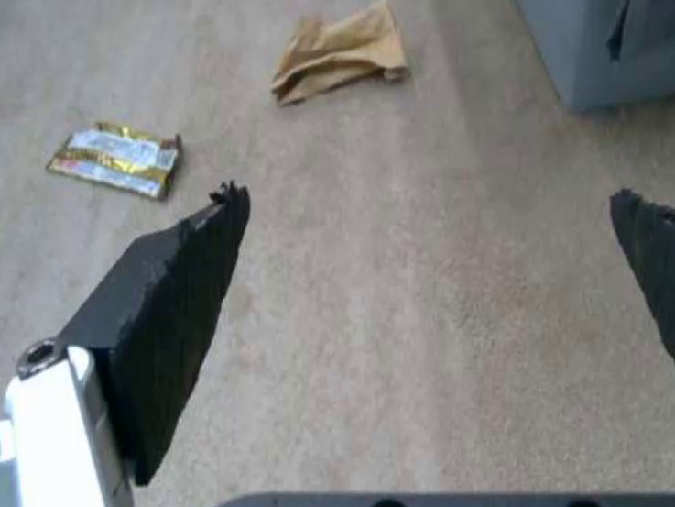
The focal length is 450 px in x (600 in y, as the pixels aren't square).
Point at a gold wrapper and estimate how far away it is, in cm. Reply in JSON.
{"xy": [118, 156], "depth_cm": 58.9}
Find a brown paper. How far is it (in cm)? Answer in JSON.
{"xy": [326, 55], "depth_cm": 58.8}
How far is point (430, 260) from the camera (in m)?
0.458
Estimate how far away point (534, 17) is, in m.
0.593
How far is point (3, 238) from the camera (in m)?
0.547
